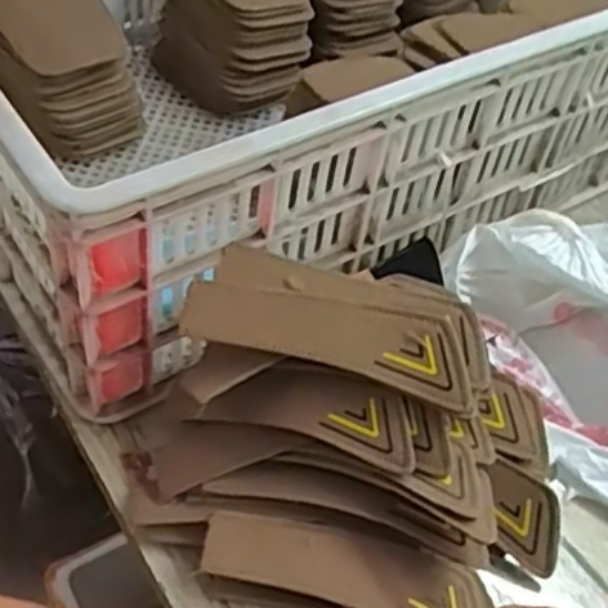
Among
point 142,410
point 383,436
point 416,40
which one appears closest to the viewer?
point 383,436

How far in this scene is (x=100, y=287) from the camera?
1.480 ft

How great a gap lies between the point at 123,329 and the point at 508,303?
0.915 feet

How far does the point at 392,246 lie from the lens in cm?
60.6

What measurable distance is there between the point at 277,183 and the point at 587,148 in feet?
1.064

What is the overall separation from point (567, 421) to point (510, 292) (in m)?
0.103

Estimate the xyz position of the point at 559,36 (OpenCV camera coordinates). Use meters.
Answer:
(0.163, -0.171, 0.557)

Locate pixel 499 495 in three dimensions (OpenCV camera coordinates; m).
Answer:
(0.111, 0.108, 0.492)

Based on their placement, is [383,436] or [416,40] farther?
[416,40]

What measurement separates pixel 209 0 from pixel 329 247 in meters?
0.293

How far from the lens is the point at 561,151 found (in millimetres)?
673

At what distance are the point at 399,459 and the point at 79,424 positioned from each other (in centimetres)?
21.1

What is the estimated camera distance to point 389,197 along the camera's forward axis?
566 mm

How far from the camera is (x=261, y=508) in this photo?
0.470 metres

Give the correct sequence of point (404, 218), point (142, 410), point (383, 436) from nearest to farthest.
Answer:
point (383, 436) < point (142, 410) < point (404, 218)

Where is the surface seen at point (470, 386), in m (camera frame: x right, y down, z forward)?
(0.085, 0.042, 0.445)

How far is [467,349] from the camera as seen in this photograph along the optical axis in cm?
45.1

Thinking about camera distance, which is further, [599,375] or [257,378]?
[599,375]

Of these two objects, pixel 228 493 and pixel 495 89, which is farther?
pixel 495 89

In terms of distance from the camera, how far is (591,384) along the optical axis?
61.7 centimetres

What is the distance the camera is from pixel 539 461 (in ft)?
1.630

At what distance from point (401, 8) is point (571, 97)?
0.285 meters

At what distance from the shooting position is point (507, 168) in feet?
2.134
